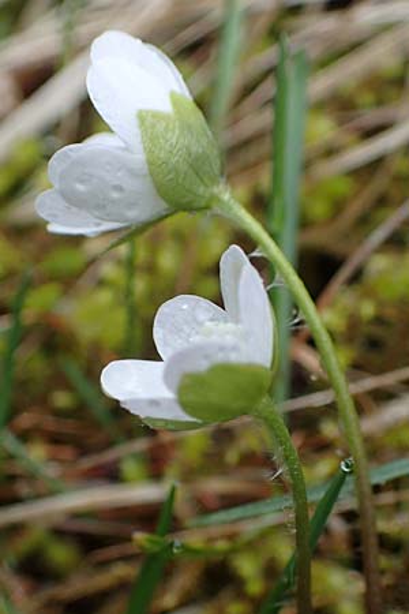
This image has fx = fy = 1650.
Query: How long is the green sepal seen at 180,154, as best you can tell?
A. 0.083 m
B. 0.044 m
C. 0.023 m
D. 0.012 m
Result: D
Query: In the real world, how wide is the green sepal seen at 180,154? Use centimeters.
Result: 0.7 cm.
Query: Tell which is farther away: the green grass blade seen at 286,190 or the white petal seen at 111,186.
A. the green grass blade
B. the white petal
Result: A
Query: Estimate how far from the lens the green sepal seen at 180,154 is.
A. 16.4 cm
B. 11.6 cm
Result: A
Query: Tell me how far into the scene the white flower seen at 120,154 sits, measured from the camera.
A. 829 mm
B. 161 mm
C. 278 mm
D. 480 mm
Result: B
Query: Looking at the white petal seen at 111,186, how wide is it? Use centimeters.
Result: 0.7 cm.
